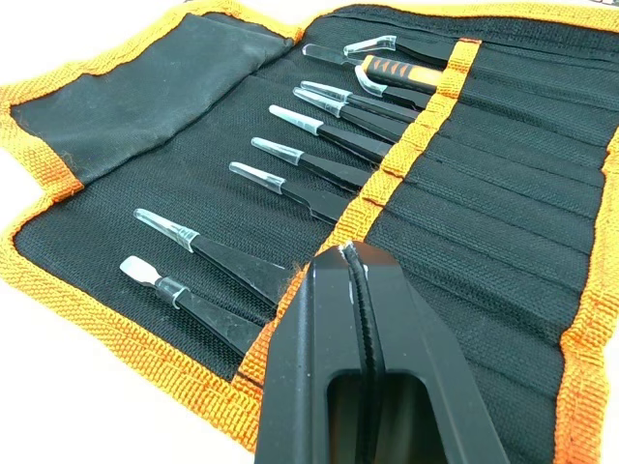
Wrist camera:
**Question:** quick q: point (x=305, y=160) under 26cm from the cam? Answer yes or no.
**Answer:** Yes.

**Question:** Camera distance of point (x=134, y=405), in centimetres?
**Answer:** 8.8

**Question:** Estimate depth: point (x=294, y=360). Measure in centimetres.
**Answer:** 5.9

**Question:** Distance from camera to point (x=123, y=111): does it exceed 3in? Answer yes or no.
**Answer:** Yes.

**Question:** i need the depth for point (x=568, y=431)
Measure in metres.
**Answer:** 0.079

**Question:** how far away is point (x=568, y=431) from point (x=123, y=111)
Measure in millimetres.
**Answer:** 175

